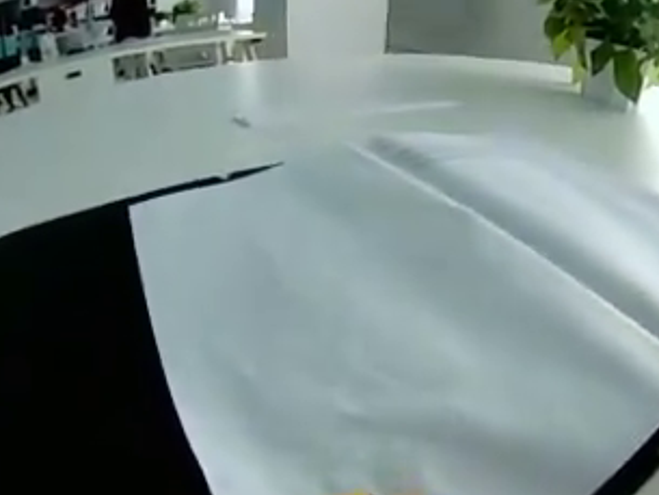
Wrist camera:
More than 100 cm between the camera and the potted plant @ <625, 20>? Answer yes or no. No.
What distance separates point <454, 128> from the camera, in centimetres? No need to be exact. Estimated at 46 cm.
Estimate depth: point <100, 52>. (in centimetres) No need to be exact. About 208 cm.
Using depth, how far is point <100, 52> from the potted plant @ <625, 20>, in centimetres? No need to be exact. Close to 238 cm.
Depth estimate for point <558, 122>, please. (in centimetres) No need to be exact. Estimated at 54 cm.
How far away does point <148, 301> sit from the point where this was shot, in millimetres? The depth is 203 mm.
